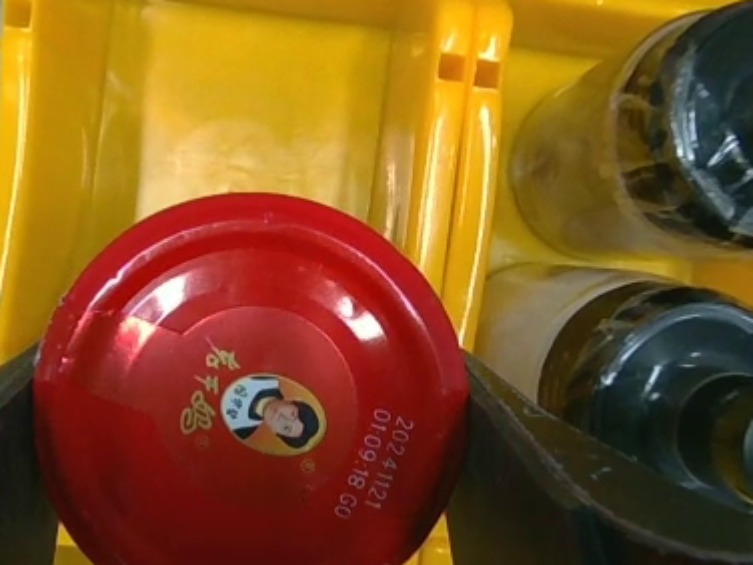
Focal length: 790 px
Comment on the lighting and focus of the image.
The scene is brightly lit with glare on the shiny surfaces, and the image is slightly soft but clear enough to read the printed date.
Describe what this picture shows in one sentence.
A jar with a shiny red lid bearing a small portrait logo is held between dark gripper fingers above yellow plastic bins, with two dark-topped bottles or jars on the right.
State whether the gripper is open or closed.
Closed around a red-lidded jar
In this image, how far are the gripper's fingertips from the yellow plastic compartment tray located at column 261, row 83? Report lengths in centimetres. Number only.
15
